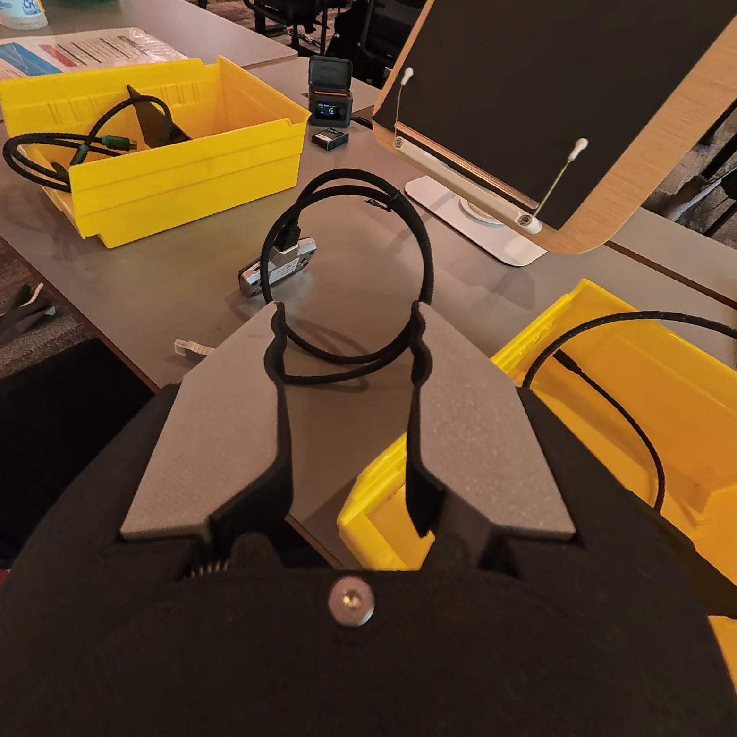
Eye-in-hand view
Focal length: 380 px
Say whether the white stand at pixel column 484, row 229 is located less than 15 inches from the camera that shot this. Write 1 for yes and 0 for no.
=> 0
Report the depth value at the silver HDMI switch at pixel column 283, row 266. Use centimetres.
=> 39.6 centimetres.
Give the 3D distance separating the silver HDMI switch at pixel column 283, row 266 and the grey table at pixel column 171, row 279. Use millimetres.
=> 124 millimetres.
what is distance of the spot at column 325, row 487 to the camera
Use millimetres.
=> 307 millimetres.
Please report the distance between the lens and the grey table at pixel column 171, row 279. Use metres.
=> 0.396 metres.
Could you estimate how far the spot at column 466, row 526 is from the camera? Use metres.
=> 0.069 metres.
